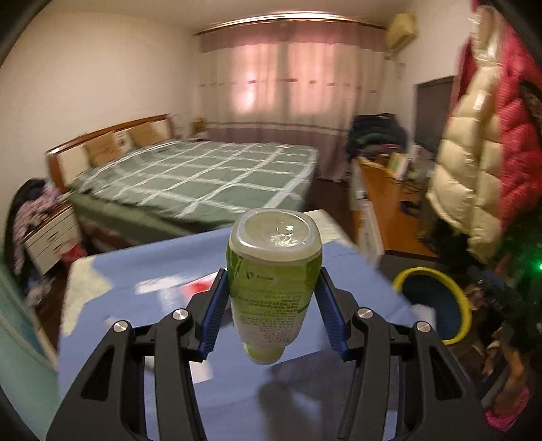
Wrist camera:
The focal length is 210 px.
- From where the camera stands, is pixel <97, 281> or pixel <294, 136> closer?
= pixel <97, 281>
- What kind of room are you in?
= It looks like a bedroom, with a bed and a curtained window in the background.
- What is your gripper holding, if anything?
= The gripper is holding a bottle-like object with a green upper part and a paler lower part.
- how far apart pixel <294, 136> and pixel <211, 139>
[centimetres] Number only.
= 137
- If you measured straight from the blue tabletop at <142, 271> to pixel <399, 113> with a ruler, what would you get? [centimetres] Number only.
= 303
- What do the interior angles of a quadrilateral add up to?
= The interior angles of a quadrilateral add up to 360 degrees.
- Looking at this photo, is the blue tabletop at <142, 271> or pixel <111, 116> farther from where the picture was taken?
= pixel <111, 116>
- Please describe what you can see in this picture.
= A black gripper holds a green and pale bottle-like object over a blue surface, with a bed, a curtained window, a wooden desk and hanging puffy jackets in the background.
